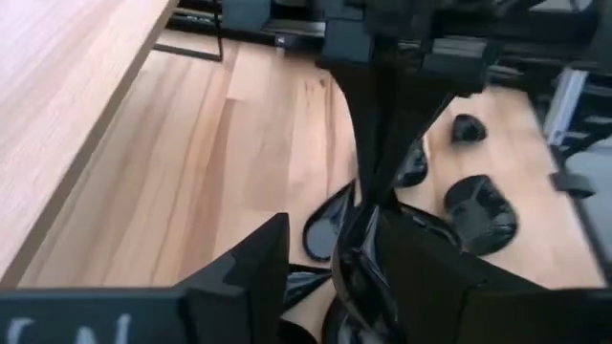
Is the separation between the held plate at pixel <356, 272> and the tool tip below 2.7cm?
Nope
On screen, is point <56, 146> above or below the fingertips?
Above
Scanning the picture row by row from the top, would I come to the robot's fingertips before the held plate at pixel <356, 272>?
Yep
